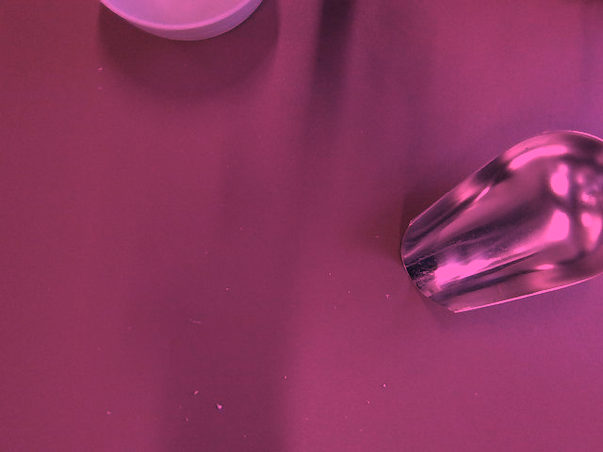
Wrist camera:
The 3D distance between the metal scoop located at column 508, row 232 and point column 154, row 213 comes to 245 millimetres.
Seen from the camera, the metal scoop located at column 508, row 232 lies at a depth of 291 millimetres.
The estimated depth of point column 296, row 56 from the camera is 317 millimetres.
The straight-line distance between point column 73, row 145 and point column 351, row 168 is 203 millimetres.
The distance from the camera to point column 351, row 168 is 313 millimetres.
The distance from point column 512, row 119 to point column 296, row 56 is 162 millimetres.
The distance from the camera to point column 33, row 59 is 321 millimetres.
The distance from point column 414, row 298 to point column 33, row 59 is 328 millimetres.
